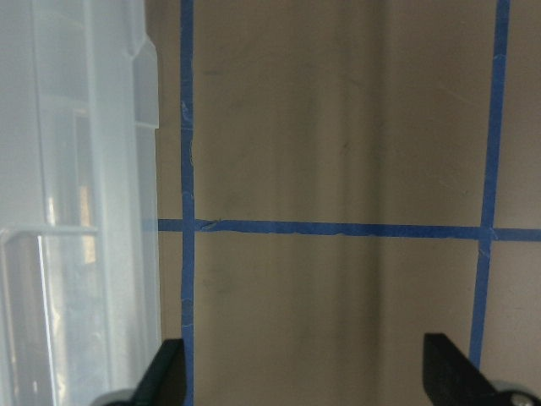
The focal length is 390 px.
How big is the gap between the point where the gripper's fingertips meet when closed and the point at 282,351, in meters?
0.181

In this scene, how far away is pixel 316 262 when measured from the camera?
31.9cm

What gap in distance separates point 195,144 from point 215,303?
13.1cm

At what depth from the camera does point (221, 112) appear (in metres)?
0.307

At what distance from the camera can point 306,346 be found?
12.90 inches

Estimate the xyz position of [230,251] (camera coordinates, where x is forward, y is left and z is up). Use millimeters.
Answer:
(320, 34, -40)

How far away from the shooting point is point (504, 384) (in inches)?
12.88

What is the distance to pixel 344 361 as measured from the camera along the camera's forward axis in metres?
0.329

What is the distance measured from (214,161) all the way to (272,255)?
8.9 cm

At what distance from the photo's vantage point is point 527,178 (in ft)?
1.007

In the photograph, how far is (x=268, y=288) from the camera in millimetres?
323

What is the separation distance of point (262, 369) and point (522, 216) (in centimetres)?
24.5

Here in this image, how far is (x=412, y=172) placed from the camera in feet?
1.013

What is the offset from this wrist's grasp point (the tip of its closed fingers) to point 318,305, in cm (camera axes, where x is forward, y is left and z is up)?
(16.3, -2.6, -2.7)

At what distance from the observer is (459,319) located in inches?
12.66

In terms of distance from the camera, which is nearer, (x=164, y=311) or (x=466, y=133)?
(x=466, y=133)

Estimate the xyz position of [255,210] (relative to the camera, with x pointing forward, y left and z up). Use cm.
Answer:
(31.5, 1.3, -0.6)

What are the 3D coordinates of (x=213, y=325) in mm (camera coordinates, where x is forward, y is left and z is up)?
(328, 49, -102)

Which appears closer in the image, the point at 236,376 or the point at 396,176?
the point at 396,176

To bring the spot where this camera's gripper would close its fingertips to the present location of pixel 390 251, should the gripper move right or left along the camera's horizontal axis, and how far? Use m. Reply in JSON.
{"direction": "right", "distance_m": 0.084}

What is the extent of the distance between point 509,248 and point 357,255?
121 mm

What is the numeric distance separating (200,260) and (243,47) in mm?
171

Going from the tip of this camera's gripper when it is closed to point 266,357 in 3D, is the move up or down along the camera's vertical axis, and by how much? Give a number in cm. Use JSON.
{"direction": "down", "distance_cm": 7.2}

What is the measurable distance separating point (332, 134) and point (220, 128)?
0.088 meters

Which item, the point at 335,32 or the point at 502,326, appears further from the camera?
the point at 502,326
